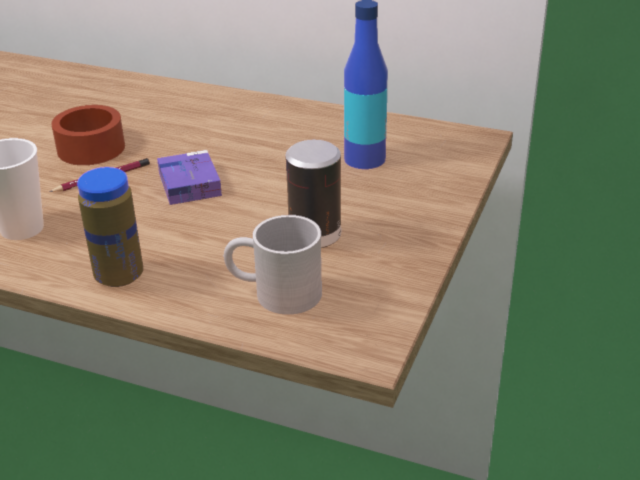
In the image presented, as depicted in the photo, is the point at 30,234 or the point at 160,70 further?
the point at 160,70

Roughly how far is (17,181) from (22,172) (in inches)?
0.51

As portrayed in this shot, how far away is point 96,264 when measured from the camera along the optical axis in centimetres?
106.5

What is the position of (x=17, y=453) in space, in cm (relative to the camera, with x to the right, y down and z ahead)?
(-68.1, 48.1, 206.8)

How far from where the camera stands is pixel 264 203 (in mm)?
1231

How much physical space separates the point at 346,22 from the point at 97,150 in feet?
1.548

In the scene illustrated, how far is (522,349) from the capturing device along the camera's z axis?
2.326m

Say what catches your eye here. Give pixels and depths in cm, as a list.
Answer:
- can (315, 186): 108.6 cm
- bottle (365, 93): 123.4 cm

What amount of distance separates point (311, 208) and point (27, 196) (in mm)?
354

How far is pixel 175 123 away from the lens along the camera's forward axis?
142.8 centimetres

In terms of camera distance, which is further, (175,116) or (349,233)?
(175,116)

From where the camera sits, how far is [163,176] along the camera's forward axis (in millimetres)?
1245

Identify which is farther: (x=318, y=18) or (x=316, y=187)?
(x=318, y=18)

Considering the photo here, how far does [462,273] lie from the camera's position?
1.700 meters

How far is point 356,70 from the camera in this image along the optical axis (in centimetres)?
122.3

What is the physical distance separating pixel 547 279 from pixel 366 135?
1.438 meters

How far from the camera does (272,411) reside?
83.12 inches

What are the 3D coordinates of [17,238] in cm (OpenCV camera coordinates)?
(-38.5, -0.2, 116.8)
